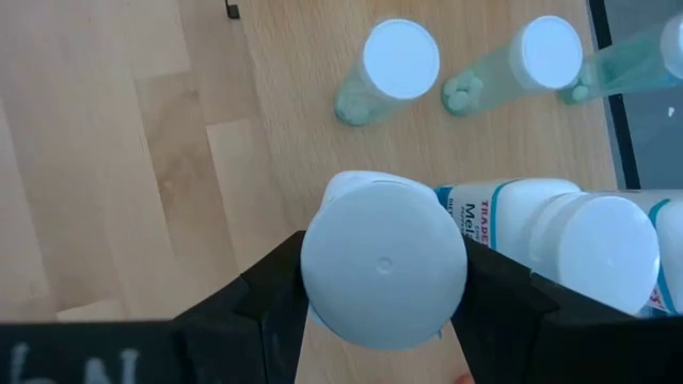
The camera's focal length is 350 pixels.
Would the white cap located at (546, 51) have a smaller row number than the white bottle located at (574, 234) in an image array where row 0 is the top?
=> yes
Should a planner that only sees the right half of the picture be able to grasp the white cap located at (546, 51)?
=> yes
If the camera were level and pointing due north, would the white cap located at (546, 51) be toward the west or east?
=> east
Should a planner that only sees the right half of the picture be able to grasp the white bottle located at (574, 234)?
=> yes
